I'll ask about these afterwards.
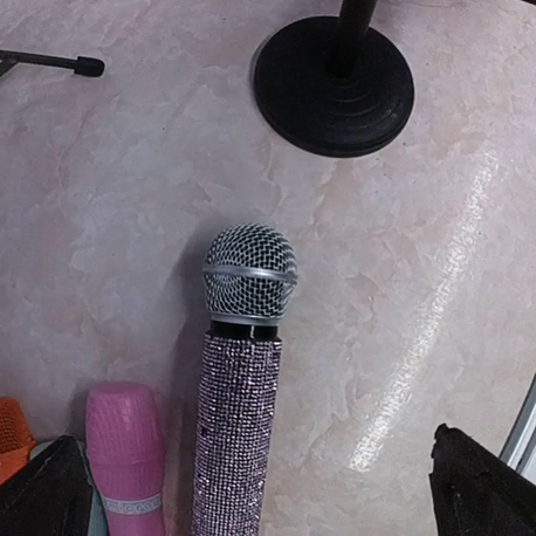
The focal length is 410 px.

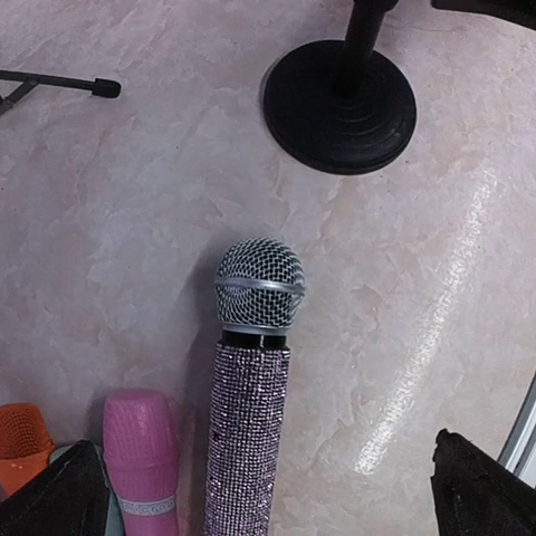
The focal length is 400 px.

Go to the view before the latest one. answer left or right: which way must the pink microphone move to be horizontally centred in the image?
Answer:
right
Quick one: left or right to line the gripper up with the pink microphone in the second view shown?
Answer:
left
